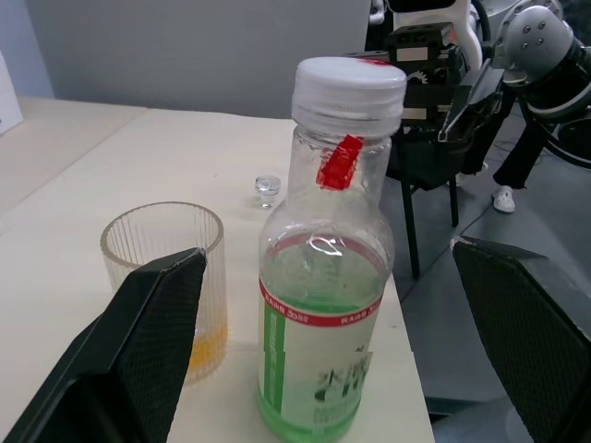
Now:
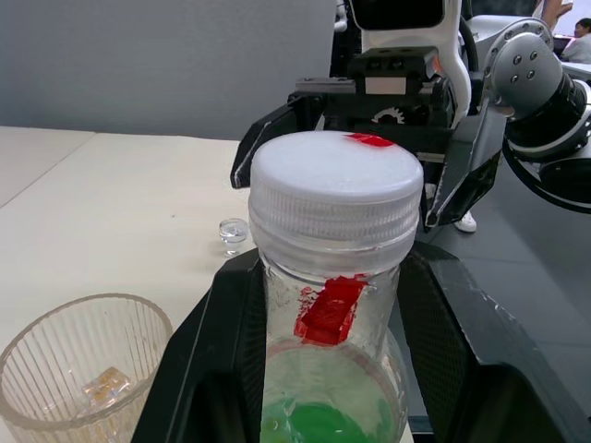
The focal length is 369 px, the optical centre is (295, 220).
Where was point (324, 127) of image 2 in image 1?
hidden
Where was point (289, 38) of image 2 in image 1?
[327, 25]
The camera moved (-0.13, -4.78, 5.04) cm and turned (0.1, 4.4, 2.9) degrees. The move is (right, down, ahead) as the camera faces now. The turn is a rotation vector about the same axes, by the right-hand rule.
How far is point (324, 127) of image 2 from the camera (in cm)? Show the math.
Same point in image 1: hidden, so can't triangulate
Estimated depth ≈ 19.4 cm
